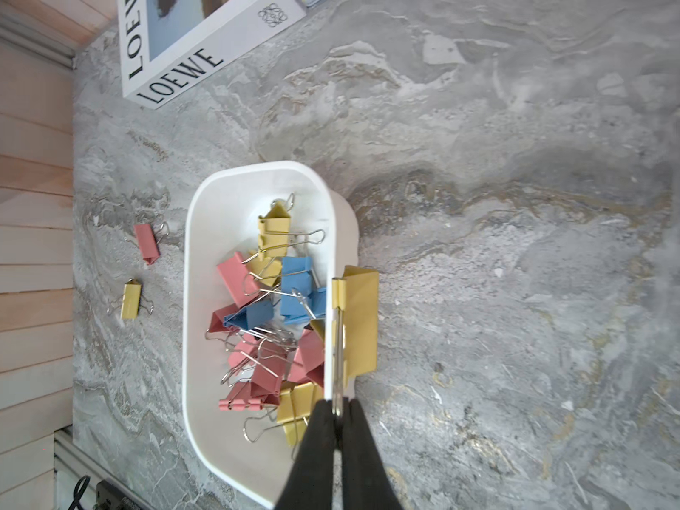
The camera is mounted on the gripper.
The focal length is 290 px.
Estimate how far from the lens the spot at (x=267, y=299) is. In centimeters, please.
28.4 cm
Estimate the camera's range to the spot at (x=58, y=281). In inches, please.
22.7 in
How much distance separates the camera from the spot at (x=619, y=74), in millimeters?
171 mm
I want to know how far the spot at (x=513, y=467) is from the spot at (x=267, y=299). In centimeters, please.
23.1 cm
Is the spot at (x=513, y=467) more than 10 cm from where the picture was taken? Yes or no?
yes
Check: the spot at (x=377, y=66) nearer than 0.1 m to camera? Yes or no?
no
